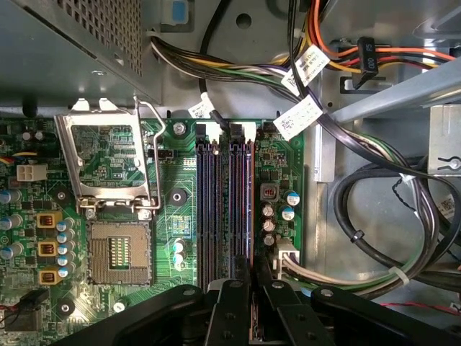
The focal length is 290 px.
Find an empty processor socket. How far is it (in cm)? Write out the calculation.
Location: (119, 251)
Edge pixels: (89, 253), (150, 253)
Size in pixels = 150 - 89 = 61 px
Physical size ~ 4.0 cm
Distance from the camera = focal length * physical size / size in pixels = 290 * 4.0 / 61 = 19.0 cm
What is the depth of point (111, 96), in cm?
15.0
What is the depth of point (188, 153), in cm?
18.1
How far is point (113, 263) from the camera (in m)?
0.185
